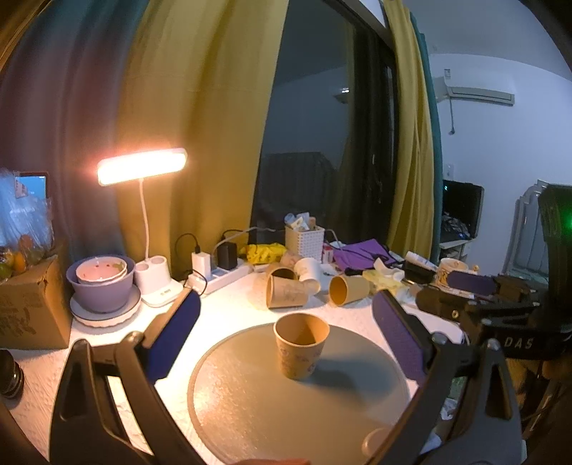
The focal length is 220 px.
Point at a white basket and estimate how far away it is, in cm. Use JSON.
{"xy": [306, 243], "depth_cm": 66.0}
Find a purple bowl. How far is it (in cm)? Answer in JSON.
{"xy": [106, 297], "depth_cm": 28.9}
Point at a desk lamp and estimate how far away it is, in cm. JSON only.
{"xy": [159, 289], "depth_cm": 43.5}
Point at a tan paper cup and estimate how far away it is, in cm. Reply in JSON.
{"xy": [346, 289], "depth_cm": 46.8}
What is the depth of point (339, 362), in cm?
29.5
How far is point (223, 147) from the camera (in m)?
0.48
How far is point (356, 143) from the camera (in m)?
1.24
